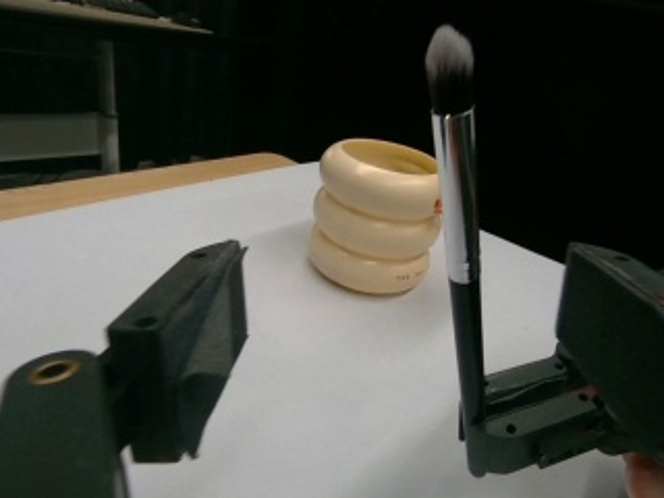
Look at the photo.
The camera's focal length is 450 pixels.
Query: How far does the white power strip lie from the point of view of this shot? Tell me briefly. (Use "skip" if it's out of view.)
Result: skip
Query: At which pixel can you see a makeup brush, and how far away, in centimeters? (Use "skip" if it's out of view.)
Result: <455, 198>, 9.0 cm
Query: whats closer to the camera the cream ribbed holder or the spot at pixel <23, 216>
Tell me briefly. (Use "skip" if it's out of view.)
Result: Should be the cream ribbed holder.
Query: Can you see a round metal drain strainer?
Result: no
